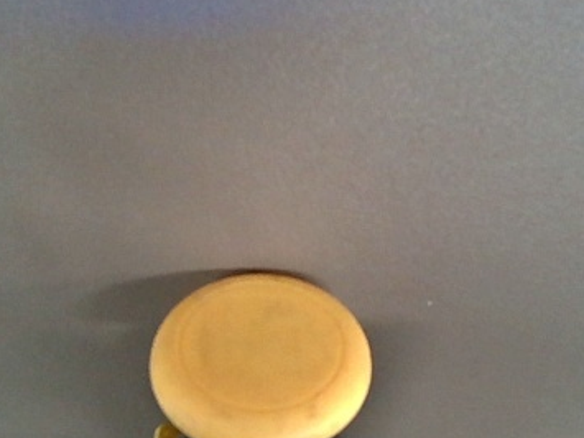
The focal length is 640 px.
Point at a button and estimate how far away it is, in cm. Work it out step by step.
Position in the image: (259, 364)
Opposite edges: (150, 366), (370, 366)
Span in the image = 370 - 150 = 220 px
True span: about 3.9 cm
Distance from the camera = focal length * true span / span in the image = 640 * 3.9 / 220 = 11.3 cm
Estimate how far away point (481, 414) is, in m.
0.156
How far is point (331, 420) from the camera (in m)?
0.109
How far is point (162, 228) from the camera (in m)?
0.116
